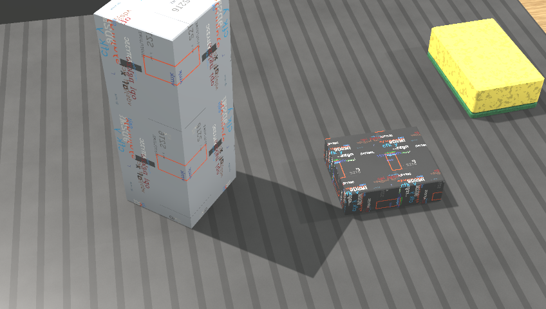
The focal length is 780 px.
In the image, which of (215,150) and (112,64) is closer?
(112,64)

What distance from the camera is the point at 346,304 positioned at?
24.00 inches

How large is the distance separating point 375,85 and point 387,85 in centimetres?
1.3

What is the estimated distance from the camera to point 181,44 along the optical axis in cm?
54.7

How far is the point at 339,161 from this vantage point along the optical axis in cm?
69.0

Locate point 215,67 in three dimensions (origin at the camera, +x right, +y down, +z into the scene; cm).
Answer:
(-4.5, -6.7, 60.3)

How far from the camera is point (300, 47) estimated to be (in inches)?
34.03

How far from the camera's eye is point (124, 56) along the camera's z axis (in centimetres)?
57.1

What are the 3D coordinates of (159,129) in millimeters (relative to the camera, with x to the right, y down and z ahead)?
(-88, -19, 603)

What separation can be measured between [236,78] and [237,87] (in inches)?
0.66

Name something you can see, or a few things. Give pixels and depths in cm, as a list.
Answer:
- sponge (484, 68): 77.4 cm
- box (382, 170): 68.1 cm

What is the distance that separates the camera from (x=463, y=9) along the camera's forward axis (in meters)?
0.92

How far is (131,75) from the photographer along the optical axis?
580 millimetres

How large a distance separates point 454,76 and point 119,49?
14.67 inches

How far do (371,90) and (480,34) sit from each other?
0.13 metres

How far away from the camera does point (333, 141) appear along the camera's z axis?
0.71 m

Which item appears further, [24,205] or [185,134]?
[24,205]

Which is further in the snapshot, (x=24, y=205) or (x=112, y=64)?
(x=24, y=205)
